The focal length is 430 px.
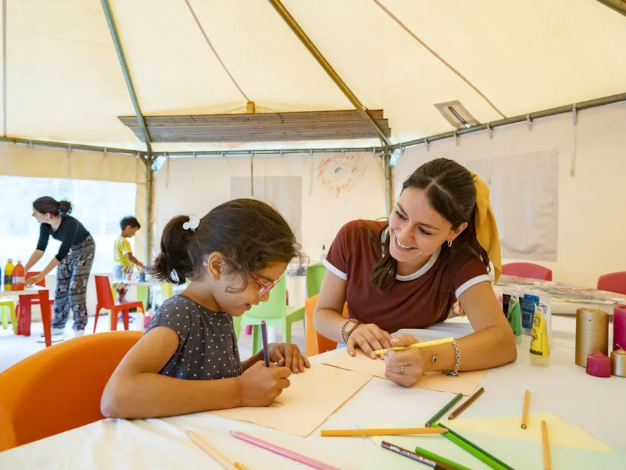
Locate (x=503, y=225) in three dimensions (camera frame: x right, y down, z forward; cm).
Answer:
(158, -8, 357)

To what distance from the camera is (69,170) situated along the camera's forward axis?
4778 mm

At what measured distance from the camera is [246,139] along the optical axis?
4.85 meters

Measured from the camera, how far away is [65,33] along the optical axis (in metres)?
3.54

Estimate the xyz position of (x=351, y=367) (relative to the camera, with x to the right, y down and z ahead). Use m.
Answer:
(0.09, 0.32, 1.04)

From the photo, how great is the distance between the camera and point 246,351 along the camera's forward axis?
3.55 m

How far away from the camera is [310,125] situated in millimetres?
4572

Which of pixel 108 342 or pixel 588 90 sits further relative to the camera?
pixel 588 90

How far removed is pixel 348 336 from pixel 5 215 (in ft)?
15.9

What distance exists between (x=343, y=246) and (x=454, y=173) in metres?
0.45

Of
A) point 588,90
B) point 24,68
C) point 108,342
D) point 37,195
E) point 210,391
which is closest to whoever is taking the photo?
point 210,391

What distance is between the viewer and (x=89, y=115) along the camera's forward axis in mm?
4422

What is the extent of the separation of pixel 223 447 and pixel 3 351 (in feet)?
12.8

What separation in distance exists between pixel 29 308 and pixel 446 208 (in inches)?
171

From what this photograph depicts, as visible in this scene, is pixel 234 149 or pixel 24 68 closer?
pixel 24 68

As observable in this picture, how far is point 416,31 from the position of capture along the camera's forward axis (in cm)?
309

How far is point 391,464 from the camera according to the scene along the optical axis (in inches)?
23.3

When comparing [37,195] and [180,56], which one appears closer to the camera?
[180,56]

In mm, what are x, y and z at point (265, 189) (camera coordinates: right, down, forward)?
(-549, -534, 5086)

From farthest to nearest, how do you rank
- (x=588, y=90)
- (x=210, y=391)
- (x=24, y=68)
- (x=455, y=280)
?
(x=24, y=68)
(x=588, y=90)
(x=455, y=280)
(x=210, y=391)

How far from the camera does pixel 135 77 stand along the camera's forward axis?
13.5 ft

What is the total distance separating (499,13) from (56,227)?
3.81 metres

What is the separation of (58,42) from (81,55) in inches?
8.0
